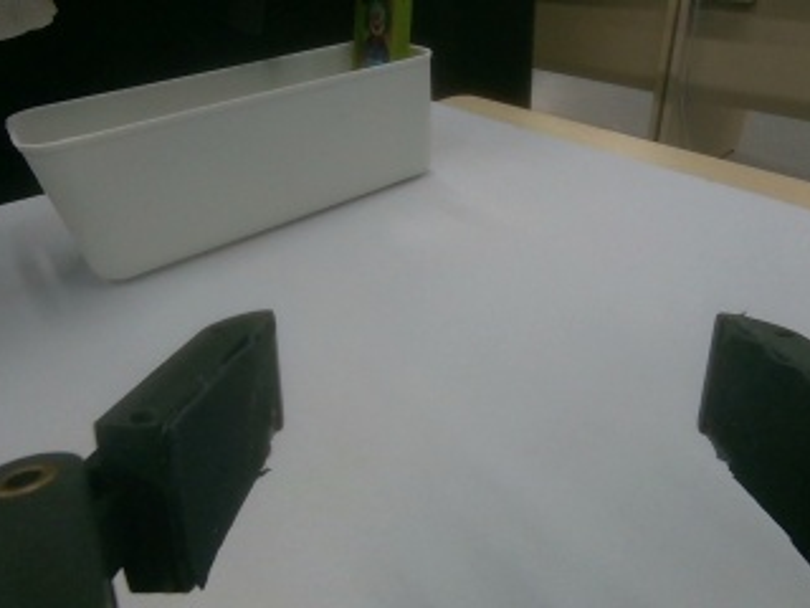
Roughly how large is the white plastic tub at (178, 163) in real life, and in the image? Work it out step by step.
True span ≈ 25.5 cm
Edge pixels: (51, 199), (428, 121)
Span in pixels = √((428 - 51)² + (199 - 121)²) = 385 px
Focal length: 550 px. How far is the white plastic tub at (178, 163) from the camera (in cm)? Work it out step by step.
Distance from the camera = focal length × true span / span in pixels = 550 × 25.5 / 385 = 36.4 cm
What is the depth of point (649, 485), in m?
0.210
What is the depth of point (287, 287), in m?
0.339
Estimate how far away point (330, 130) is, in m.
0.385
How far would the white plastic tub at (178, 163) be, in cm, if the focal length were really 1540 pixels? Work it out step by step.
Distance from the camera = focal length × true span / span in pixels = 1540 × 25.5 / 385 = 102.0 cm
